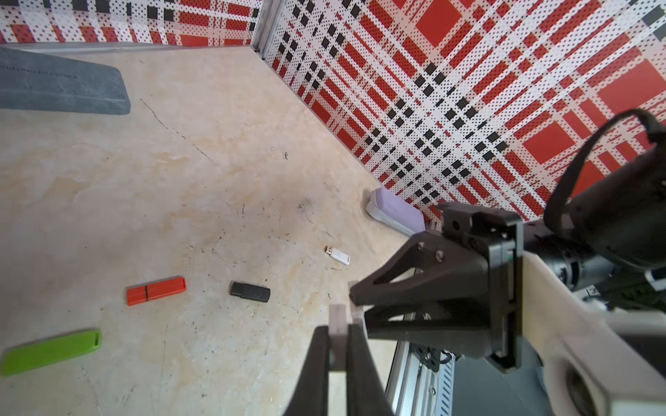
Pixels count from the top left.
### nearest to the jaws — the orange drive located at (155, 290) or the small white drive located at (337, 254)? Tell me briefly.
closer: the orange drive

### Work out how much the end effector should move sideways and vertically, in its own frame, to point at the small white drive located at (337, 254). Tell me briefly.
You'd move 0.2 cm to the right and 19.8 cm down.

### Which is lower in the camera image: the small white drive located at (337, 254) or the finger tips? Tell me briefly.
In the camera image, the finger tips appear lower than the small white drive located at (337, 254).

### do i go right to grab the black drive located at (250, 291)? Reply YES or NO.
NO.

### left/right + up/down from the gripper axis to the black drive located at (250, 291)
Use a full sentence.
Move the gripper 12.2 cm to the left and 16.4 cm down.

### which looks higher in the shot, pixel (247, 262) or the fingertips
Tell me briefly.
In the shot, pixel (247, 262) appears higher than the fingertips.

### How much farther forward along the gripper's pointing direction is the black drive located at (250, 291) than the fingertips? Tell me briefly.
About 18.2 cm.

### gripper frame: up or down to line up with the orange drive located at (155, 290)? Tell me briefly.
It's down.

